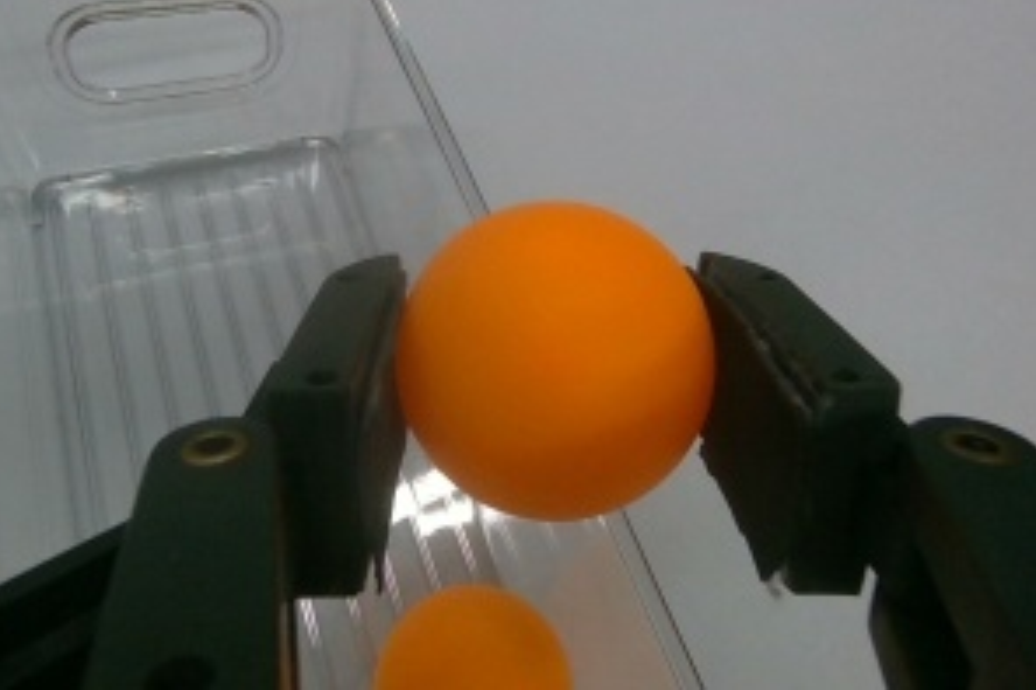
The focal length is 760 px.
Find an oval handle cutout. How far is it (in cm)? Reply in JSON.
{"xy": [148, 50], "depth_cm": 24.5}
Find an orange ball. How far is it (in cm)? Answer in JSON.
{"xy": [554, 337], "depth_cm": 7.4}
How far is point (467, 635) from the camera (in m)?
0.150
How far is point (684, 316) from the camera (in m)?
0.082
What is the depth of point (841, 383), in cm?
6.9
